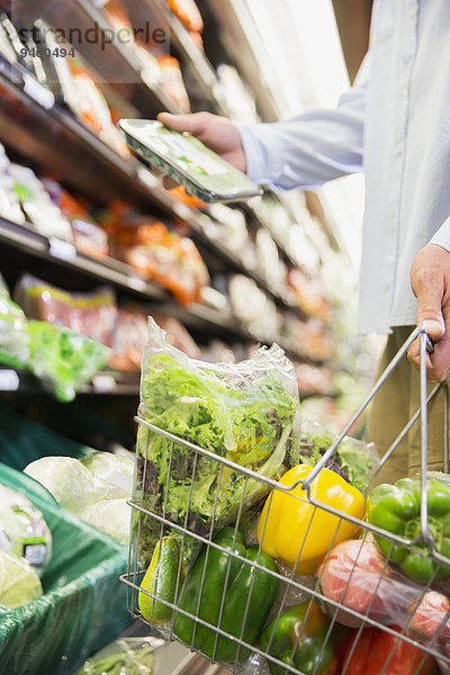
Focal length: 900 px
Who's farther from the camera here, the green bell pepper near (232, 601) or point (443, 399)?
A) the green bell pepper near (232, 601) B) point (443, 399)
B)
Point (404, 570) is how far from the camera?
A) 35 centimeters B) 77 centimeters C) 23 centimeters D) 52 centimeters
B)
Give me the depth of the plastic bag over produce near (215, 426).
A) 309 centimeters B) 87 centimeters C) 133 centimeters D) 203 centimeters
B)
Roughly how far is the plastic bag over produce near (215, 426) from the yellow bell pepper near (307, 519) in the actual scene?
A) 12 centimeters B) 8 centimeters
A)
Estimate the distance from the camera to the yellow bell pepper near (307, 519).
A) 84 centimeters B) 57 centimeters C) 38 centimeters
A)
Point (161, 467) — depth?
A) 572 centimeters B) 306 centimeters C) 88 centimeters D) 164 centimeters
C)
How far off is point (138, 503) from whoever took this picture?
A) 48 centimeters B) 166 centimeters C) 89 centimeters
C)
